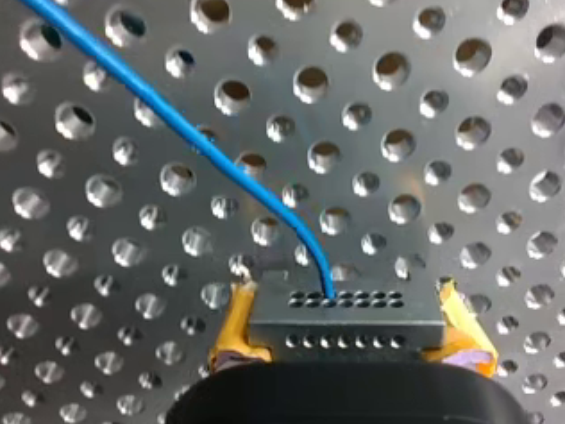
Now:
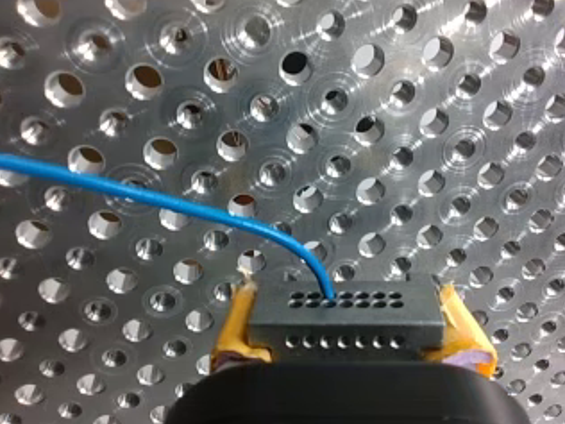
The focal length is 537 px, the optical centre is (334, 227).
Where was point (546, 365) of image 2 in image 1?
out of view
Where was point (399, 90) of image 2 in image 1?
out of view
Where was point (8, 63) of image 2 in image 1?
out of view
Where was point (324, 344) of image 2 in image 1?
moved
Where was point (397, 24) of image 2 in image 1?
out of view
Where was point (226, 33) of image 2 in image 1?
out of view
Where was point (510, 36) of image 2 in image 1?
out of view
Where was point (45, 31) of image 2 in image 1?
out of view
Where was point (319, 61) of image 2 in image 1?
out of view
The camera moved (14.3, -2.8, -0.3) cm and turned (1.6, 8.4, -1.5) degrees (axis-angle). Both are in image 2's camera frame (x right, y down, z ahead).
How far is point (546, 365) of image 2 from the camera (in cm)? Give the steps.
Same point in image 1: out of view, so can't triangulate
Estimated depth ≈ 22.5 cm
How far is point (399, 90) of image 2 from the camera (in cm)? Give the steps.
Same point in image 1: out of view, so can't triangulate
Estimated depth ≈ 15.7 cm
